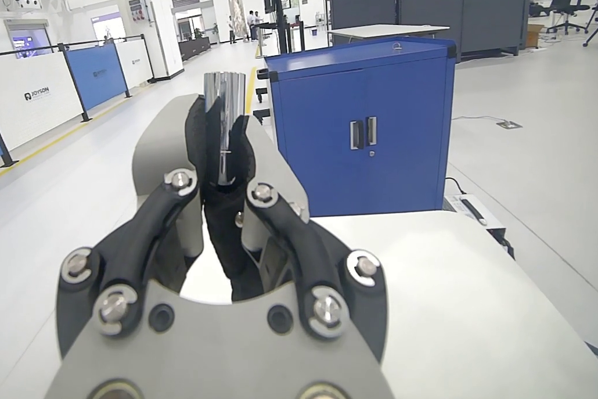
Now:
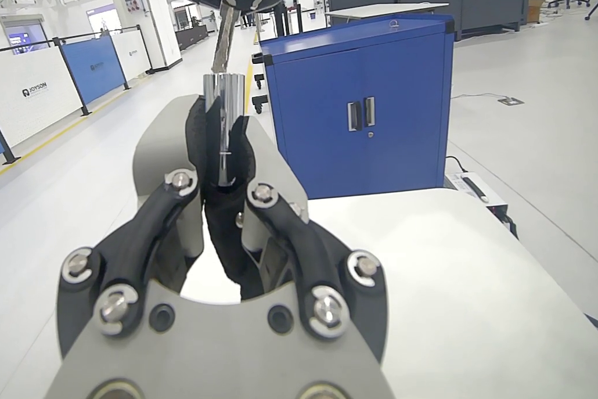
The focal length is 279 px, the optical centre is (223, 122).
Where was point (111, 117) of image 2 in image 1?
[111, 124]
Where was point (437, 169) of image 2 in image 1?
[436, 190]
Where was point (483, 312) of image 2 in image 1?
[482, 332]
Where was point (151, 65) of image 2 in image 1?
[153, 75]
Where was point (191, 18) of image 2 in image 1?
[194, 29]
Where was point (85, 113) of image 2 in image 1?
[85, 119]
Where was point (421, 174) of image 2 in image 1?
[421, 195]
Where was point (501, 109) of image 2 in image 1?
[499, 132]
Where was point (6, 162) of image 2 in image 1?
[3, 165]
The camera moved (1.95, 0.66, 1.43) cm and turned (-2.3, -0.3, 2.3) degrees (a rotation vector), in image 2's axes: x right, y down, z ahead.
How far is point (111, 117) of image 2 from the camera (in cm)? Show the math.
In image 1: (111, 124)
Lens distortion: small
Corrected for the turn = (111, 124) rotated by (2.3, 0.3, -2.3) degrees = (113, 117)
Disparity in x = 113 − 111 = 2 px, too small to triangulate
Estimated depth ≈ 372.1 cm
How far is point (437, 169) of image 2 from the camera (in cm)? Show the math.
In image 1: (436, 190)
Lens distortion: too large to triangulate
Estimated depth ≈ 103.5 cm
